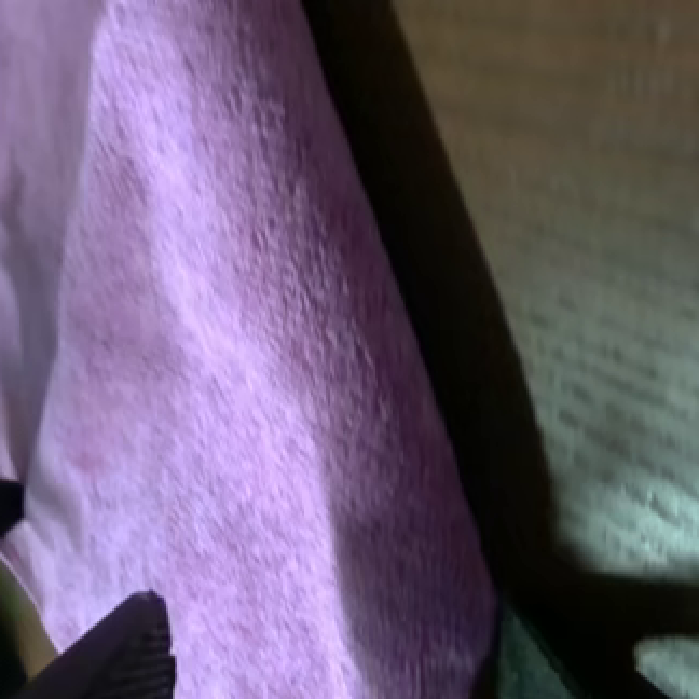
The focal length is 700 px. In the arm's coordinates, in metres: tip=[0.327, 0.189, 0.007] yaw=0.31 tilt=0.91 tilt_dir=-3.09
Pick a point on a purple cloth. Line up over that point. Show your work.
Purple cloth: at (203, 408)
Going straight down, the gripper lands at: (395, 609)
Gap right in the image ~ -0.064 m
Gap up in the image ~ 0.016 m
Image right, in the arm's axes = (cos(yaw), sin(yaw)) = (cos(0.31), sin(0.31)) = (0.952, 0.305)
Image up, in the arm's axes = (-sin(yaw), cos(yaw)) = (-0.305, 0.952)
Move = gap right * image right + gap up * image up = -0.064 * (0.952, 0.305) + 0.016 * (-0.305, 0.952) = (-0.066, -0.004) m
New position = tip + move = (0.327, 0.189) + (-0.066, -0.004) = (0.261, 0.185) m
Distance to move = sqrt((-0.066)**2 + (-0.004)**2) = 0.066 m
Lined up before moving (within 0.02 m)? 0.066 >= 0.02, so no
